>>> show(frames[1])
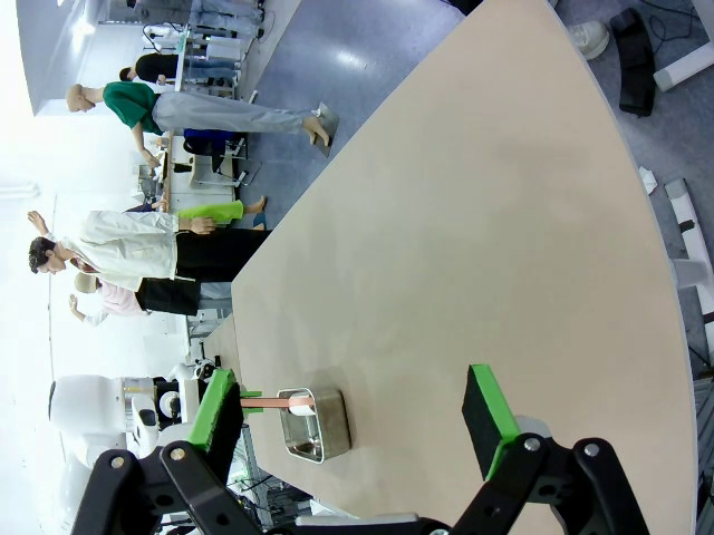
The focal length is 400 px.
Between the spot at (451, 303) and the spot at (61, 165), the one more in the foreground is the spot at (451, 303).
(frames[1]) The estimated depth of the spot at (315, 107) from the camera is 2667 mm.
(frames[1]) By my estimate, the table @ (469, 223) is 403 mm from the camera.
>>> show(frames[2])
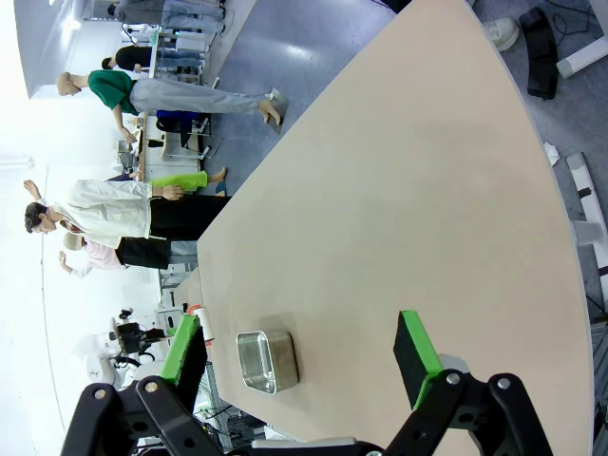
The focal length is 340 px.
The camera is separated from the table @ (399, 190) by 404 mm.
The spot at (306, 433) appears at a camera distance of 596 mm.
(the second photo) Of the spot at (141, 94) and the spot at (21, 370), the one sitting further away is the spot at (21, 370).
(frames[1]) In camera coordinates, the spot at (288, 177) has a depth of 3232 mm.
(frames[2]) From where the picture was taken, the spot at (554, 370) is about 233 mm away.
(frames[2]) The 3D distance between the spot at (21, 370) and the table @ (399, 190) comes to 6028 mm.
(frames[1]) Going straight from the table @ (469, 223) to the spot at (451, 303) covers 88 mm.
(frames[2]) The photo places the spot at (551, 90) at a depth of 851 mm.
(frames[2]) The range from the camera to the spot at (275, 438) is 1027 mm.
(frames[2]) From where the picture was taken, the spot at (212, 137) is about 4283 mm away.
